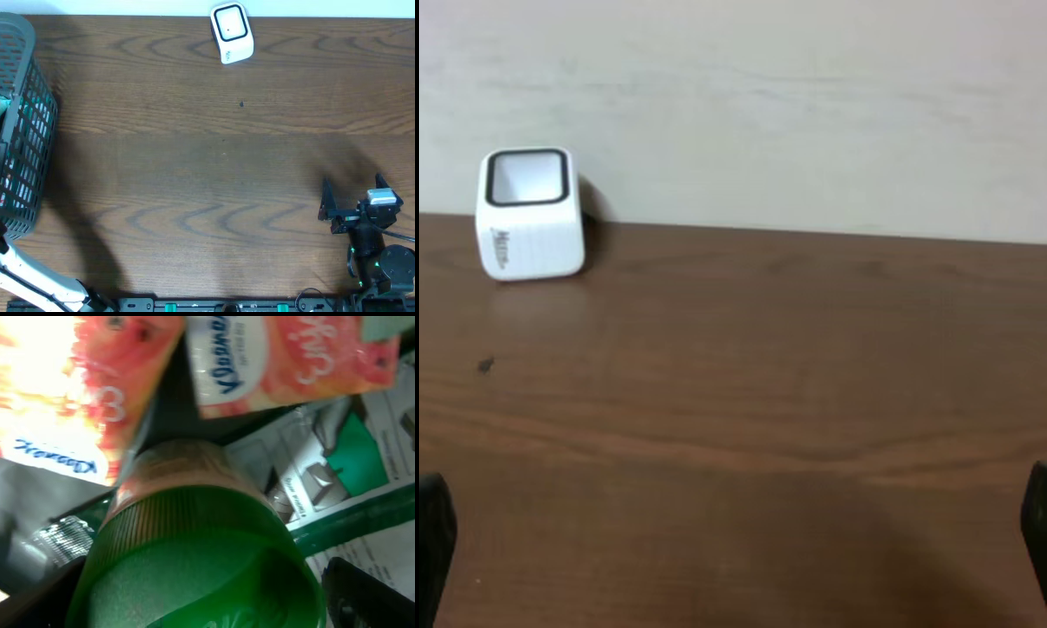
Operator: In this image, how far are the gripper's fingertips from the round green-capped bottle located at (197, 575)? No need to be exact.
Robot: Roughly 0.03 m
